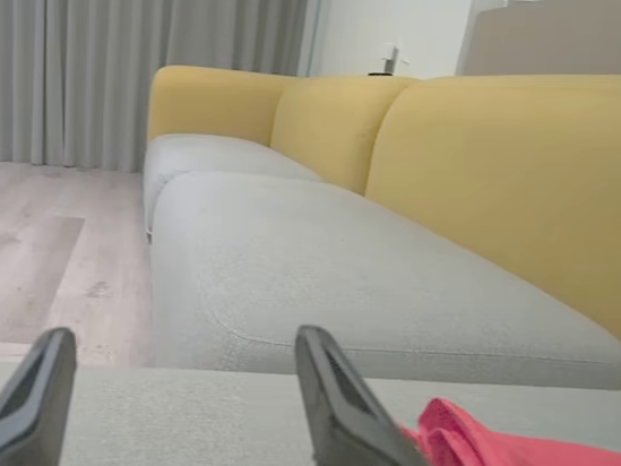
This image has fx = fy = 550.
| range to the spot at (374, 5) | 2.65 m |
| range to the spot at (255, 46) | 3.63 m |
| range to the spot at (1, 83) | 3.17 m |
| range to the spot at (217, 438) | 0.32 m |
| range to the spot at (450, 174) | 1.32 m |
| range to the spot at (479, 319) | 0.71 m |
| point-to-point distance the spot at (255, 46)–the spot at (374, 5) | 1.17 m |
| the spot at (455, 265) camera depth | 0.91 m |
